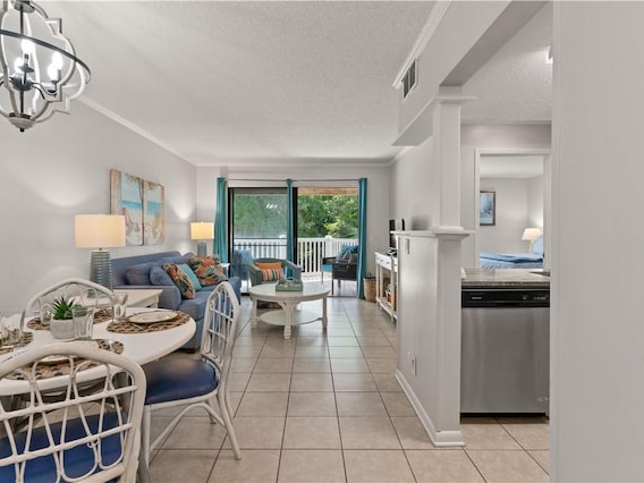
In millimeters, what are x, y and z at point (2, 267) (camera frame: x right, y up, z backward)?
(-2274, -182, -2482)

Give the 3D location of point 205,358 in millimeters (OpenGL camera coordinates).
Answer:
(-701, -707, -2120)

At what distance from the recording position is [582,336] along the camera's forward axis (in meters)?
0.88

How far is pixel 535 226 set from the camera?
282 inches

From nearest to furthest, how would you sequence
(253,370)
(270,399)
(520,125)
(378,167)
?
1. (270,399)
2. (253,370)
3. (520,125)
4. (378,167)

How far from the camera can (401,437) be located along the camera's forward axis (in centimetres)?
216

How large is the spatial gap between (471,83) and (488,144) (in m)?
1.13

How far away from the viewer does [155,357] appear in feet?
4.77

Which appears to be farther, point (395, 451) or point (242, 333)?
point (242, 333)

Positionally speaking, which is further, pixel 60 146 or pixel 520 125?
pixel 520 125

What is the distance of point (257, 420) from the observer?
7.67 ft

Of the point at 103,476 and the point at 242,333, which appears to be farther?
the point at 242,333

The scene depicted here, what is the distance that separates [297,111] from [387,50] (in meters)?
1.47

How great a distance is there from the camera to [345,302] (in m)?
6.20

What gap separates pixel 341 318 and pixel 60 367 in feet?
13.3

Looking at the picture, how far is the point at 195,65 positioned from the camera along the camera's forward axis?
267cm

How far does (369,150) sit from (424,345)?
3840 mm

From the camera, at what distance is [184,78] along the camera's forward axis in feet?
9.57

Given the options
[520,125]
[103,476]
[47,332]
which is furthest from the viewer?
[520,125]

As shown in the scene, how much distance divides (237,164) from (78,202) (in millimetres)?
3402

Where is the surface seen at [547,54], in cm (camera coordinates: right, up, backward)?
(147, 122, -233)

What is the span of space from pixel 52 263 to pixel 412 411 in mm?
3138

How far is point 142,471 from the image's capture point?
1587 mm
